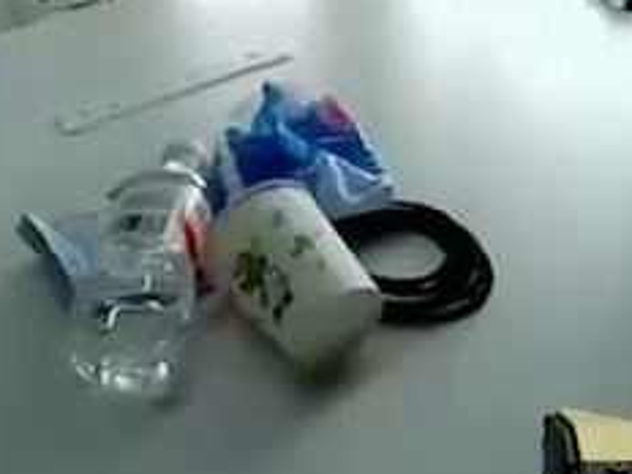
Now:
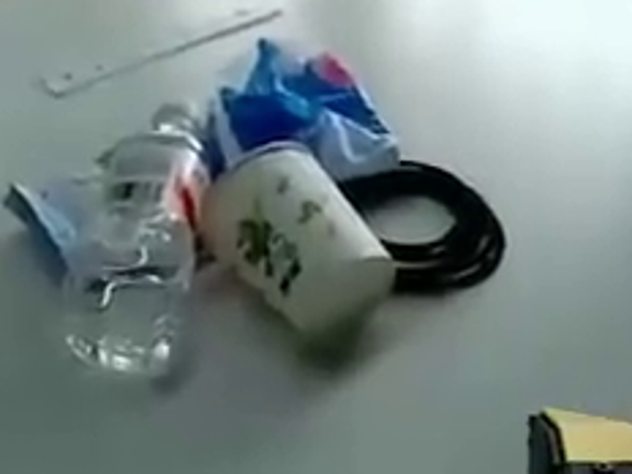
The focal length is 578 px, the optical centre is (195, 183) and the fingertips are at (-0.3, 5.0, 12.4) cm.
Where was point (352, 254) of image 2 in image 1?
[340, 286]
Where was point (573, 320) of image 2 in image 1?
[558, 351]
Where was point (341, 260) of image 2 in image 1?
[330, 291]
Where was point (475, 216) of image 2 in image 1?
[465, 253]
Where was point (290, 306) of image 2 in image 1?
[282, 334]
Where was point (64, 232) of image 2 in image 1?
[74, 261]
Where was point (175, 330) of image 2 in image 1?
[175, 354]
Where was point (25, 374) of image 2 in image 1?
[31, 397]
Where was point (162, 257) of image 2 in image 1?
[164, 285]
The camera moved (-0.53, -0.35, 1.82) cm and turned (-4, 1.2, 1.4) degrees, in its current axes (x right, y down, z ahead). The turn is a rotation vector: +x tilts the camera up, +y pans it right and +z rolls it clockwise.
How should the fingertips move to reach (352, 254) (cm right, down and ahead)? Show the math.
Match in image 1: (340, 286)
Lens distortion: small
Corrected for the turn = (340, 286) rotated by (4, -1.2, -1.4) degrees = (328, 241)
Parallax in x = 328 - 352 = -24 px
Pixels from centre = 328 - 195 = 133 px
Depth = (focal length · move right - pixels from centre · move ahead) / parallax = (578 · (-0.53) - 133 · 1.82) / (-24) = (-306.34 - 242.06) / (-24) = -548.4 / (-24) = 22.8 cm
Right of the camera ≈ 6.4 cm
Down from the camera ≈ 2.9 cm
From the fingertips = (right, down, depth) - fingertips = (6.4, 2.9, 22.8) - (-0.3, 5.0, 12.4) = (6.7, -2.1, 10.4) cm
Would the fingertips close on that exact spot? no
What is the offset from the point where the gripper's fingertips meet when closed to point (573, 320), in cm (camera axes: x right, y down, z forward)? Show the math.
Match in image 1: (558, 351)
Lens distortion: too large to triangulate
Depth ≈ 24.3 cm
Right of the camera ≈ 19.3 cm
Down from the camera ≈ 7.0 cm
From the fingertips = (right, down, depth) - fingertips = (19.3, 7.0, 24.3) - (-0.3, 5.0, 12.4) = (19.6, 2.0, 11.9) cm
Would the fingertips close on that exact spot? no
